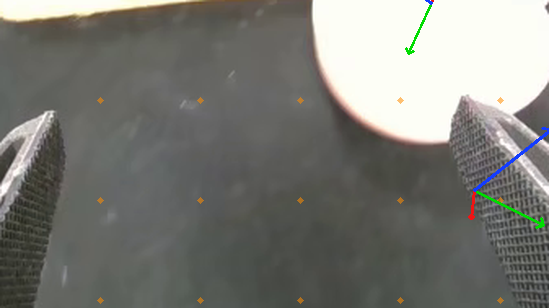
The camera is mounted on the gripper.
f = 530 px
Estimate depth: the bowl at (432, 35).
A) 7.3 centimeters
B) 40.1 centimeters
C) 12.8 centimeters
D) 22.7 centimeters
B
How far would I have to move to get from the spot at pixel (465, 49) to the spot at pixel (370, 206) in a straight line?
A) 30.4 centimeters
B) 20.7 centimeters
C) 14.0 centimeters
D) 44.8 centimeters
C
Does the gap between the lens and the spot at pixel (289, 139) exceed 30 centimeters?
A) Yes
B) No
A
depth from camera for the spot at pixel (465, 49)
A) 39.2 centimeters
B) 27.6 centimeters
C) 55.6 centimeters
A
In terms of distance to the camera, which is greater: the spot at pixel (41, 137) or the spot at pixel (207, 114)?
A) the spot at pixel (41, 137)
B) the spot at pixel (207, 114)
B
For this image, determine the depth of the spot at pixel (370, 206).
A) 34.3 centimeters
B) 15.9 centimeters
A
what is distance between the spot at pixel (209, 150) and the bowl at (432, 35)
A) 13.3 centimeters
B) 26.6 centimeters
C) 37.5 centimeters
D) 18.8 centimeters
D
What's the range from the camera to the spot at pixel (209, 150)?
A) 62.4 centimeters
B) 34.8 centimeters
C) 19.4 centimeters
B
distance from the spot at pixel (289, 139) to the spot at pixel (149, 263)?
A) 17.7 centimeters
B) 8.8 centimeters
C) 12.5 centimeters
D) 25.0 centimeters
C
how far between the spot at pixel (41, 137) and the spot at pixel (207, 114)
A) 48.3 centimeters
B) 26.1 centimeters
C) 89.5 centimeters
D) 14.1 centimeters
B
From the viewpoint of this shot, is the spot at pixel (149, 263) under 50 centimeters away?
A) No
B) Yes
B
